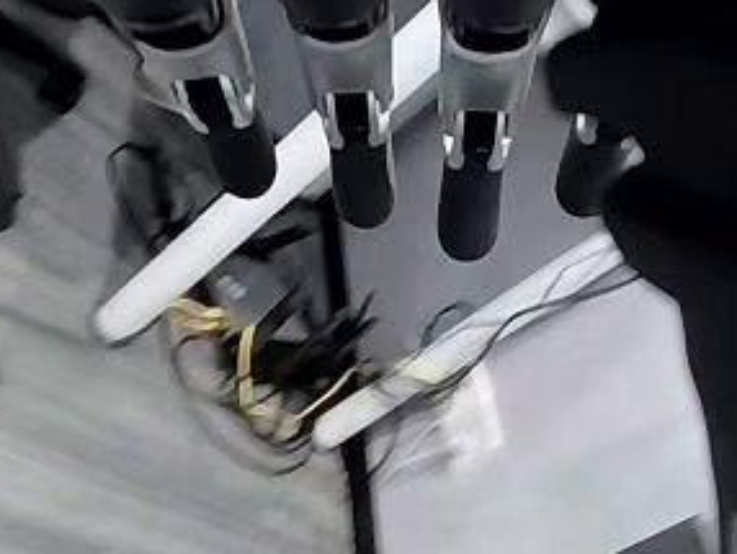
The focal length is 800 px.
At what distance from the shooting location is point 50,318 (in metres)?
0.953

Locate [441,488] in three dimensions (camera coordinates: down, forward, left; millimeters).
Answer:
(285, 1046, -97)

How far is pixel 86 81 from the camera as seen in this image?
133.7 cm

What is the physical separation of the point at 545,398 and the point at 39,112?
811 mm

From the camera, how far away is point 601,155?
0.460 feet

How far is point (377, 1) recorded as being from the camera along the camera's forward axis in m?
0.115

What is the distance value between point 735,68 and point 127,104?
1433 mm

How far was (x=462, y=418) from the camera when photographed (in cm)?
108.6

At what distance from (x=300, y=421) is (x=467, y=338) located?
10.61 inches

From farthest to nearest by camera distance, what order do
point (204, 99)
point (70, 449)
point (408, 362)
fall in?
point (408, 362)
point (70, 449)
point (204, 99)

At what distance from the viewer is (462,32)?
12.3 cm

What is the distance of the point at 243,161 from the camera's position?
0.168m

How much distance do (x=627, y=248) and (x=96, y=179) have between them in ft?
3.938

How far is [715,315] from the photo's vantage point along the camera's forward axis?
6.7 cm

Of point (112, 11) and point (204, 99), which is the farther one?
point (204, 99)

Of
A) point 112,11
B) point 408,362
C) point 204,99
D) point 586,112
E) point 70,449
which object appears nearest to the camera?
point 586,112

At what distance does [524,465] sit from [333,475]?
1.006 feet

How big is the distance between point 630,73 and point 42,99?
1.276 metres

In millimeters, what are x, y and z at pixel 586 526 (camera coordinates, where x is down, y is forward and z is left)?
(286, 877, -247)

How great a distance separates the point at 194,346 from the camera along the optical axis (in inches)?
43.63

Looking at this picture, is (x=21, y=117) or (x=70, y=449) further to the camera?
(x=21, y=117)

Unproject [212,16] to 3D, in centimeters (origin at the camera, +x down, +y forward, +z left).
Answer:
(-3.4, 11.1, 2.0)
